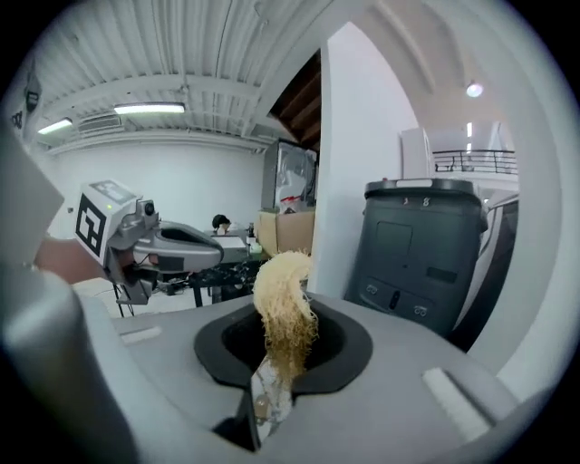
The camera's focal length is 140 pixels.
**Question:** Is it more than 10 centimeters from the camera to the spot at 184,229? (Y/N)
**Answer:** Y

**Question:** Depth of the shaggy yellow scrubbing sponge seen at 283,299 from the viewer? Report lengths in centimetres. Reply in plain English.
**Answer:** It's roughly 7.8 centimeters from the lens.

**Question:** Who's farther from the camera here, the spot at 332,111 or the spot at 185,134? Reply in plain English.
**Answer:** The spot at 185,134 is deeper.

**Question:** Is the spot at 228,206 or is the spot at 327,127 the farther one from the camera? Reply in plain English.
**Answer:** The spot at 228,206 is further.

